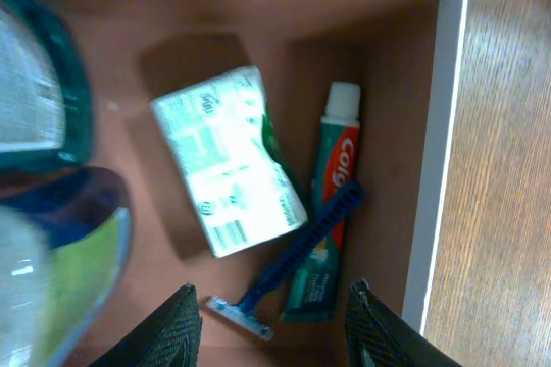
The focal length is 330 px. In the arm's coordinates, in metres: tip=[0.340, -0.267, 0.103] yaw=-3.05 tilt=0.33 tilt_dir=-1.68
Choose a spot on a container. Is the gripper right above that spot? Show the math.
Container: at (157, 45)
Spot straight below the gripper: (264, 231)
Offset right in the image: about -0.058 m
Offset up in the image: about 0.097 m
Image right, in the arm's axes = (cos(yaw), sin(yaw)) = (cos(-3.05), sin(-3.05)) = (-0.996, -0.091)
Image up, in the arm's axes = (-sin(yaw), cos(yaw)) = (0.091, -0.996)
Move = offset right * image right + offset up * image up = -0.058 * (-0.996, -0.091) + 0.097 * (0.091, -0.996) = (0.067, -0.091) m
Target = tip + move = (0.340, -0.267) + (0.067, -0.091) = (0.407, -0.358) m
Distance to move = sqrt(0.067^2 + (-0.091)^2) = 0.113 m
Lined up (within 0.02 m)? 0.113 >= 0.02, so no
